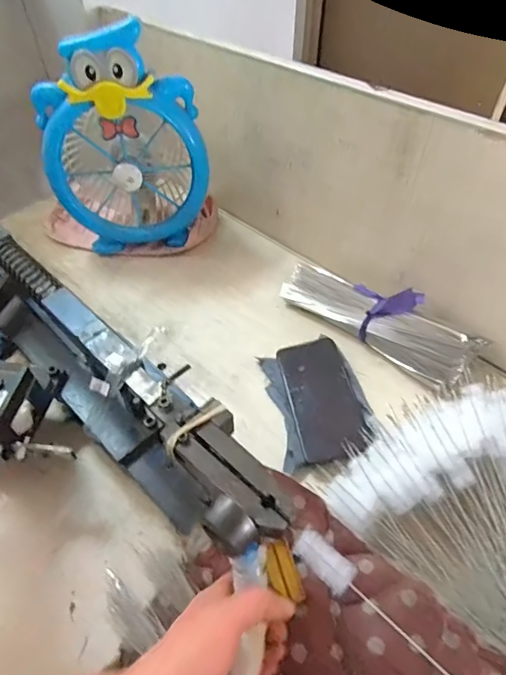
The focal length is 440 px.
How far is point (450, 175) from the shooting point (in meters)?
0.478

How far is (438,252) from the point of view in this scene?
0.541 metres

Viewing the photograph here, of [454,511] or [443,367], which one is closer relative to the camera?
[454,511]

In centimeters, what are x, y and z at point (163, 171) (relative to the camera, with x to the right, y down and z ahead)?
(-14.7, -27.4, 72.6)

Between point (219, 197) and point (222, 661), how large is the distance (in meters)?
0.672

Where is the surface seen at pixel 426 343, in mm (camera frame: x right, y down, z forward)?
(210, 8, 533)

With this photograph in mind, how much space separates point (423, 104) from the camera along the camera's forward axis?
46.3cm

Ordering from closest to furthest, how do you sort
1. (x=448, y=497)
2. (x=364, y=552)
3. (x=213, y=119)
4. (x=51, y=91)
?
(x=364, y=552) → (x=448, y=497) → (x=51, y=91) → (x=213, y=119)

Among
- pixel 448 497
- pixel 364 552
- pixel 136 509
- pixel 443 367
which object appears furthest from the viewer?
pixel 443 367

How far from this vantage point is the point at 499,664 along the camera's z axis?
12.95 inches

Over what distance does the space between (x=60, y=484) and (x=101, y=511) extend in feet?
0.191

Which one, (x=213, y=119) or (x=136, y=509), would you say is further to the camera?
(x=213, y=119)

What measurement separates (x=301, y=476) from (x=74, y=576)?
0.815 feet

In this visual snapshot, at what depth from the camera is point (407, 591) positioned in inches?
13.70

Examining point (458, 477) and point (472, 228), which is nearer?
point (458, 477)

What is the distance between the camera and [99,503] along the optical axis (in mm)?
475

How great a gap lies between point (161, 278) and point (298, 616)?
0.488 m

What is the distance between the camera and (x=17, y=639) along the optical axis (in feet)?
1.301

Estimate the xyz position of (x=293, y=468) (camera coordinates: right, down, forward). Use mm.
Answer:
(45, 144, 482)

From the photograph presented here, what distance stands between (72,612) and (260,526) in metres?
0.245

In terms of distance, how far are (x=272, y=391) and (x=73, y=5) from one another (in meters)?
0.856

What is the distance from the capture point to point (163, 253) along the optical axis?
720mm

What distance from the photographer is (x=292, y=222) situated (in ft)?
2.283
